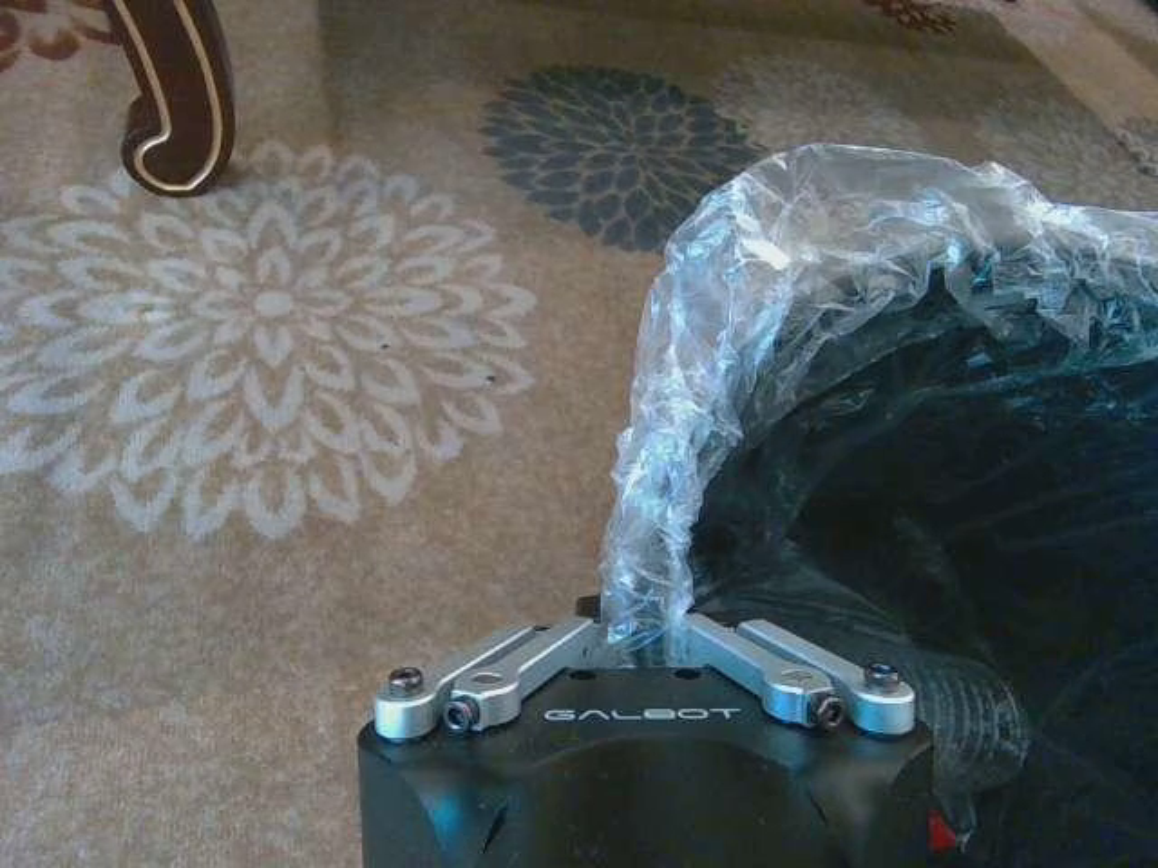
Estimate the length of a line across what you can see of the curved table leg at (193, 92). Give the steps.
Real size: about 7.4 cm
Endpoints: (137, 99), (231, 88)
Apparent size = sqrt((231 - 137)^2 + (99 - 88)^2) = 95 px
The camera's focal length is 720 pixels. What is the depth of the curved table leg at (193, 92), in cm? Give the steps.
Depth = focal length * real size / apparent size = 720 * 7.4 / 95 = 56.1 cm
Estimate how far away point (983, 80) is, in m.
1.232
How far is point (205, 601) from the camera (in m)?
0.459
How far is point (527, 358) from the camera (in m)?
0.637
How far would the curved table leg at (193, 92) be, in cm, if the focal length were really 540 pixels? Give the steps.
Depth = focal length * real size / apparent size = 540 * 7.4 / 95 = 42.1 cm
